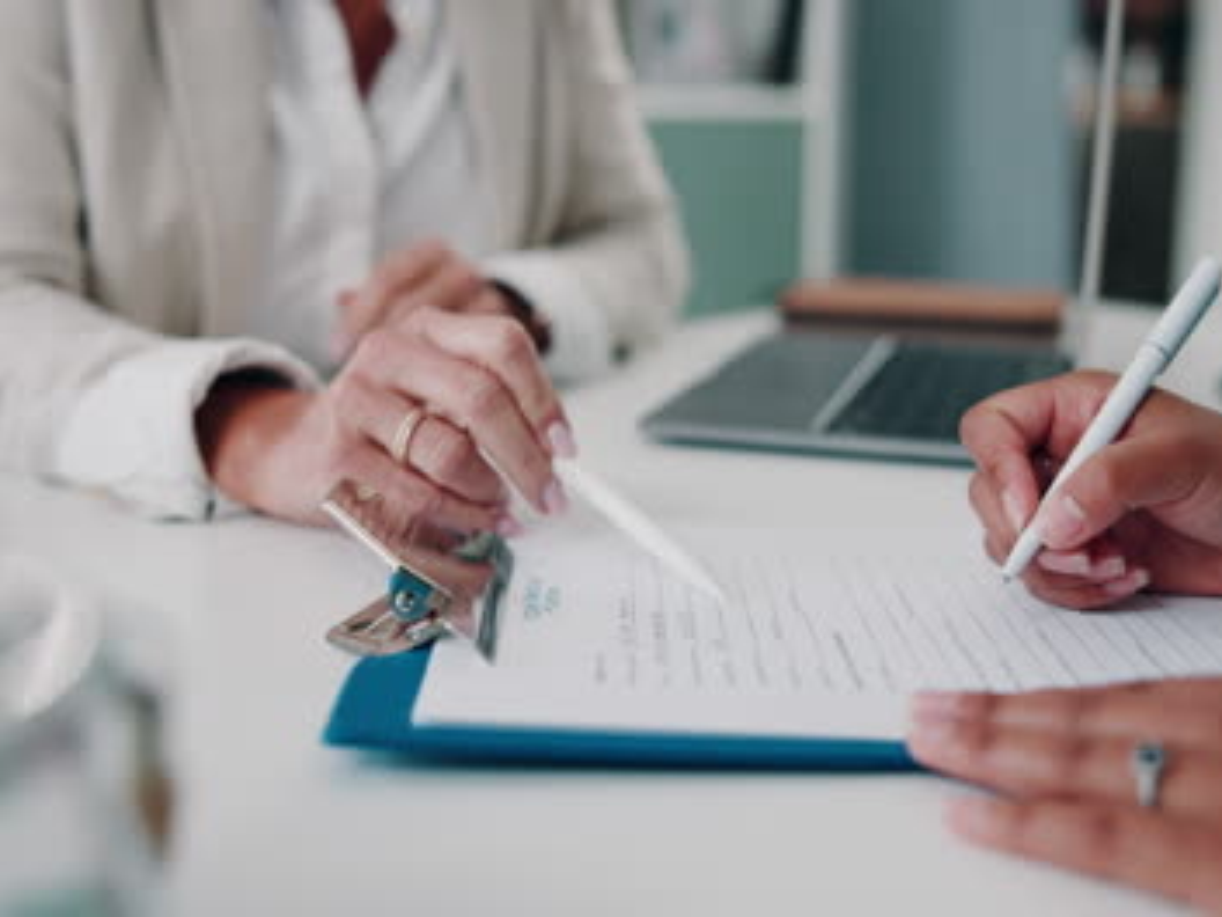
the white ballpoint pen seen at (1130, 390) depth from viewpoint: 527 millimetres
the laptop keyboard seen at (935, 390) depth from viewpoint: 782 millimetres
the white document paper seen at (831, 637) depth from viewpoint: 497 millimetres
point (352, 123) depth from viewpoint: 872 millimetres
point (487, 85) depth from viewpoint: 941 millimetres
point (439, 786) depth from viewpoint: 437 millimetres
